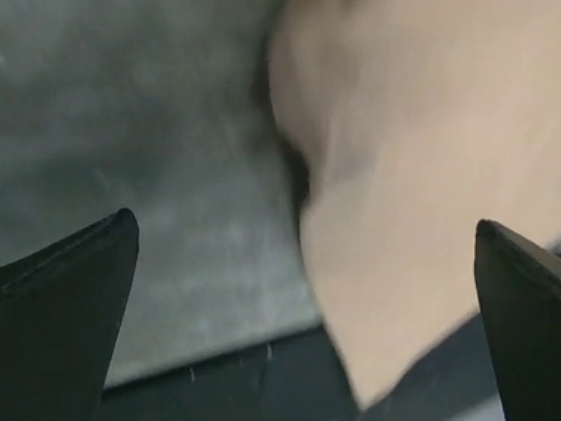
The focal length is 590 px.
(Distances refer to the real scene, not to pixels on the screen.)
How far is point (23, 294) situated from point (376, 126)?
0.128 metres

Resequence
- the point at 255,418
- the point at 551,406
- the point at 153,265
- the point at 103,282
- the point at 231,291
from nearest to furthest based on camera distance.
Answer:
1. the point at 551,406
2. the point at 103,282
3. the point at 153,265
4. the point at 231,291
5. the point at 255,418

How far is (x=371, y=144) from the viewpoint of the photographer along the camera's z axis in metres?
0.199

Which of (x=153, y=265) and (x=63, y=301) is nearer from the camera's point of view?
(x=63, y=301)

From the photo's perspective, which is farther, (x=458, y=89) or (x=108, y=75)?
(x=458, y=89)

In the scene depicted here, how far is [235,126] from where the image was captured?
0.174 meters

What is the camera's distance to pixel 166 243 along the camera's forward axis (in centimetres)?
18.5

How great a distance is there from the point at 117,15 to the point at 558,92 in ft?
0.628

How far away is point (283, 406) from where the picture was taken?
0.867 feet

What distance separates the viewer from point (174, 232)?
7.27 inches

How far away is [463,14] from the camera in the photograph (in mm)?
185

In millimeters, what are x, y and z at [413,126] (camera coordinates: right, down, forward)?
(48, -30, 206)

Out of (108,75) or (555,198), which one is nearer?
(108,75)

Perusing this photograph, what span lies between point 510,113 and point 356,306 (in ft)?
0.343

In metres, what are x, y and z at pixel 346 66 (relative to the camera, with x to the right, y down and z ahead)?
(0.020, -0.044, 0.177)

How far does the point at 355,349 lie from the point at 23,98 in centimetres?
18.2

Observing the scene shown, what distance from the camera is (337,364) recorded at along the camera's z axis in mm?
271

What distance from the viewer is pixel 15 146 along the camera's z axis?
14.5 cm

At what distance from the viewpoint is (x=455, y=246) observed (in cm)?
26.9

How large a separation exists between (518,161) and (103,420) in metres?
0.199

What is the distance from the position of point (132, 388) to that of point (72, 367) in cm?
9.8

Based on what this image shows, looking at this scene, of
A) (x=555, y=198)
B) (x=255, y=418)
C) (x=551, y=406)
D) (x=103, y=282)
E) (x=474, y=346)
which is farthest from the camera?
(x=474, y=346)

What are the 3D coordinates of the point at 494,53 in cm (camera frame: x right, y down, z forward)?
(7.9, -5.8, 20.6)
